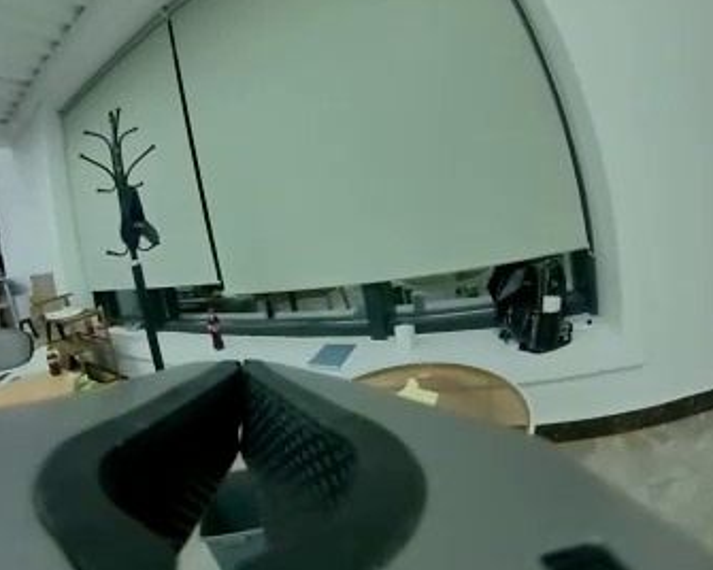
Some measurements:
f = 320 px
Which lies at the greater depth: pixel column 75, row 245 or pixel column 401, row 179? Pixel column 75, row 245.
What is the distance between the camera and pixel column 271, row 196, in m? Round it. 1.5 m.
Determine whether pixel column 177, row 332 or pixel column 467, row 196 is closer to the camera. Pixel column 467, row 196.
Is the camera closer to pixel column 28, row 241 than to pixel column 243, row 103? No.
how far pixel column 271, row 196 from pixel column 467, row 196
(Unit: m) Round it. 0.9 m.
